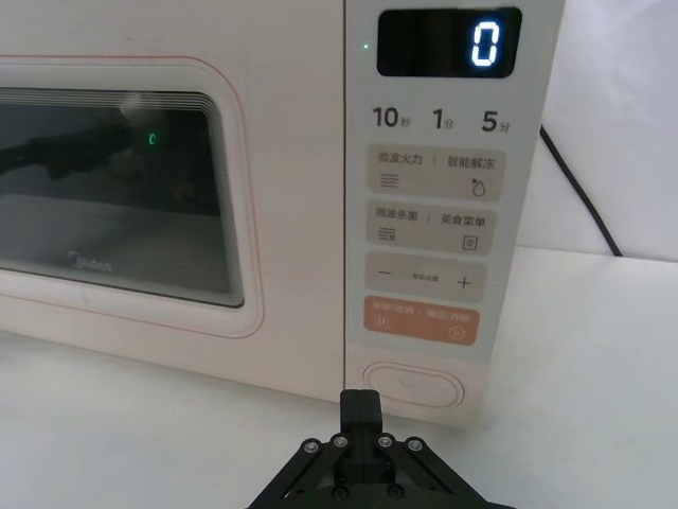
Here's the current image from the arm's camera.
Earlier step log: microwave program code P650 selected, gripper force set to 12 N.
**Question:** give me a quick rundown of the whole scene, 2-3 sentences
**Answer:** A light-coloured microwave sits on a white surface, with a dark window on the left and a control panel on the right. The panel has a lit digital readout, time labels, several beige keys and an orange one. A black gripper pokes in from the bottom edge, and a black cable runs down the white backdrop at right.

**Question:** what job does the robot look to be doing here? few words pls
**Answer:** Operating a microwave

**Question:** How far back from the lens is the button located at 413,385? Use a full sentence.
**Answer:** The camera depth at the button located at 413,385 is 23.6 cm.

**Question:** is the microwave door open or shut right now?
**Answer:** The microwave door is shut.

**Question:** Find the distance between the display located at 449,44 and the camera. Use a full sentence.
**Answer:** The display located at 449,44 is at a depth of 15.5 cm.

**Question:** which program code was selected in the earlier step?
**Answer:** Program code P650 was selected.

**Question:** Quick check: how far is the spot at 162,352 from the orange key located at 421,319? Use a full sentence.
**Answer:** The Euclidean distance from the spot at 162,352 to the orange key located at 421,319 measures 18.5 cm.

